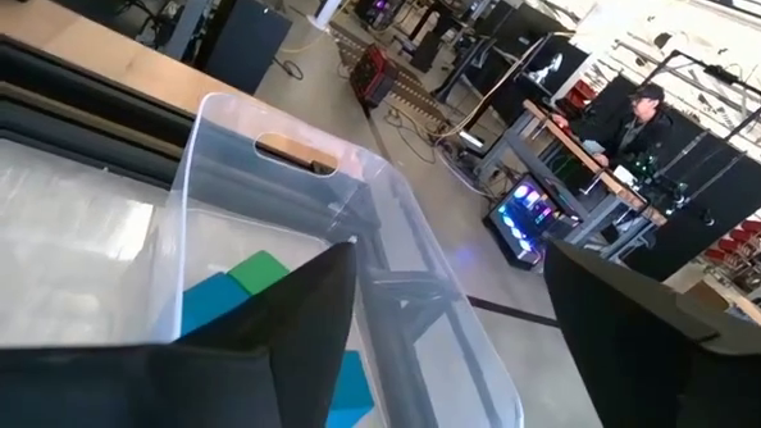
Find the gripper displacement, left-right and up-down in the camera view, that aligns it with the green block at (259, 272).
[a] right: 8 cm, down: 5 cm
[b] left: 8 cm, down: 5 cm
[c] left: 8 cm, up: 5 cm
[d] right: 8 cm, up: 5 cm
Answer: b
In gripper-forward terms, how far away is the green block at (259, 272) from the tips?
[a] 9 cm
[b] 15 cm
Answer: a
